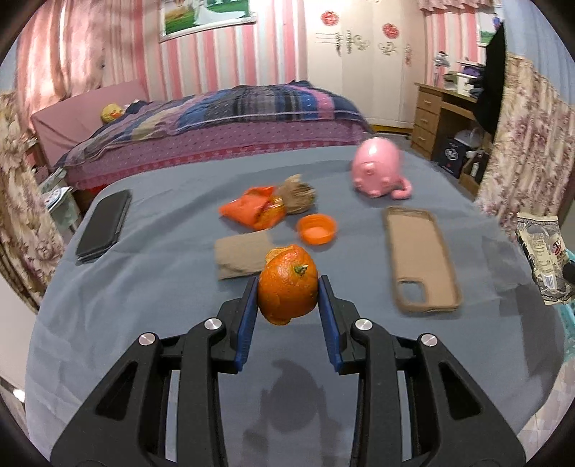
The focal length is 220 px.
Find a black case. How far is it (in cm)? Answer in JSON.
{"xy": [100, 234], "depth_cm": 23.8}
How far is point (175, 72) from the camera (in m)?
2.172
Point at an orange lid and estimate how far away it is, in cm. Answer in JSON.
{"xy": [316, 229], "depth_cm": 25.1}
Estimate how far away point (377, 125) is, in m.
2.370
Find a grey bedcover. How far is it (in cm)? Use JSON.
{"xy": [288, 411], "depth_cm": 11.2}
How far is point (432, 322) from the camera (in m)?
0.152
